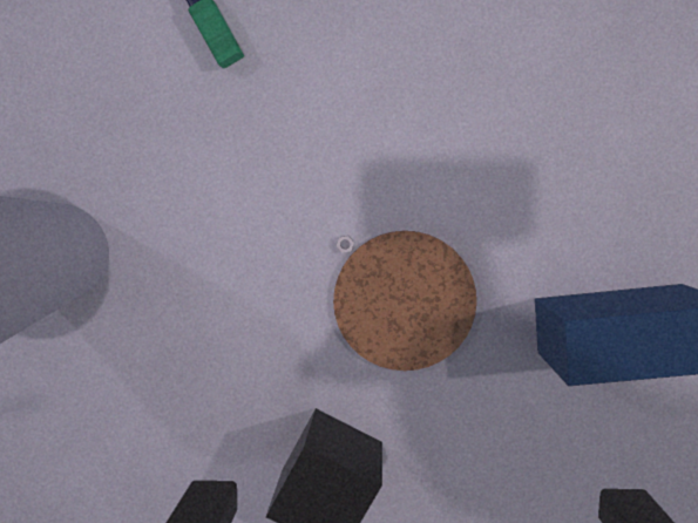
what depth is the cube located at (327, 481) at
Roughly 11.3 in

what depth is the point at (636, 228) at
Roughly 11.9 in

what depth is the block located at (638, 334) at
Roughly 10.2 in

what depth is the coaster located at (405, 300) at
Roughly 12.4 in

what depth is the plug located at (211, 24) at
Roughly 11.4 in

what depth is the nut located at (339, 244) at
Roughly 12.3 in

